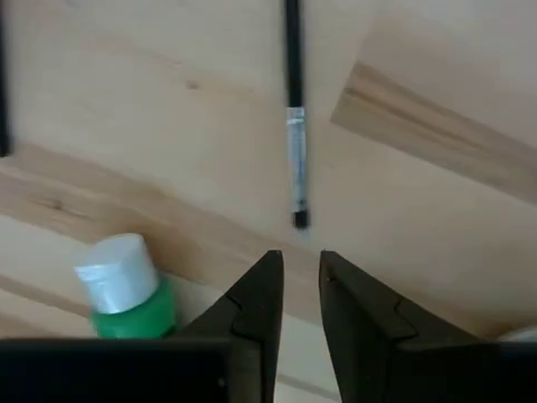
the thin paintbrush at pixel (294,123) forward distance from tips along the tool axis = 0.04 m
